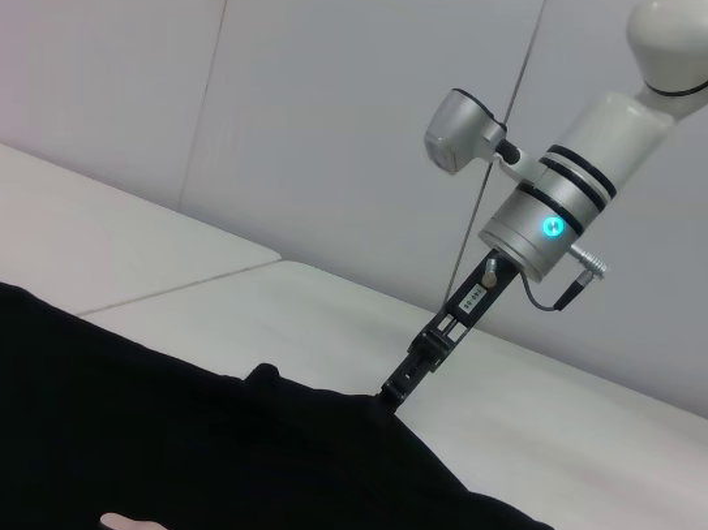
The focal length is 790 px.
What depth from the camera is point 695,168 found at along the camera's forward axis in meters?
0.85

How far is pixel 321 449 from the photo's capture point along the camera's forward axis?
509 millimetres

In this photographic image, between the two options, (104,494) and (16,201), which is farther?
(16,201)

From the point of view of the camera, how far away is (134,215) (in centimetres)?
96.4

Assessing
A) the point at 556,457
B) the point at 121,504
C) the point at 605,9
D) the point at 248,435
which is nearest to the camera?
the point at 121,504

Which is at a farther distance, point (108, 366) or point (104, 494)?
point (108, 366)

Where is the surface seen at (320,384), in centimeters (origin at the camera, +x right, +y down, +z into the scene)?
(-2.7, 9.5, 63.0)

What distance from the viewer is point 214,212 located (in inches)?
40.97

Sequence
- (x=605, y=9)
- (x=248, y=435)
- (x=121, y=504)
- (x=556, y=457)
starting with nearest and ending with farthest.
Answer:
(x=121, y=504), (x=248, y=435), (x=556, y=457), (x=605, y=9)

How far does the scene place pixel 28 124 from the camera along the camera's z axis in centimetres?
110.2

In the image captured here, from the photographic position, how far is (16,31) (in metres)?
1.08

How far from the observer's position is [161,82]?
3.394 feet

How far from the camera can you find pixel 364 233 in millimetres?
975

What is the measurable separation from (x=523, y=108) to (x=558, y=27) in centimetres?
9.1

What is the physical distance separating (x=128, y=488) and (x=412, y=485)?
0.18 meters

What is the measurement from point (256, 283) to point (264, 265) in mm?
81

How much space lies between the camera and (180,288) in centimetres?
75.6

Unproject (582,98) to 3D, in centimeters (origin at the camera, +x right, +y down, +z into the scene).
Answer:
(24.6, -18.1, 87.3)

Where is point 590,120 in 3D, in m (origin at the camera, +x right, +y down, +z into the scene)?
(0.158, -0.097, 0.541)

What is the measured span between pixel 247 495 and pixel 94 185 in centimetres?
70.9

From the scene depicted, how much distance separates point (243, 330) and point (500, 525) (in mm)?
299

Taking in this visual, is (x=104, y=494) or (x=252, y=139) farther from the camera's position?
(x=252, y=139)

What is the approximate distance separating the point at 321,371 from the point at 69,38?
670mm
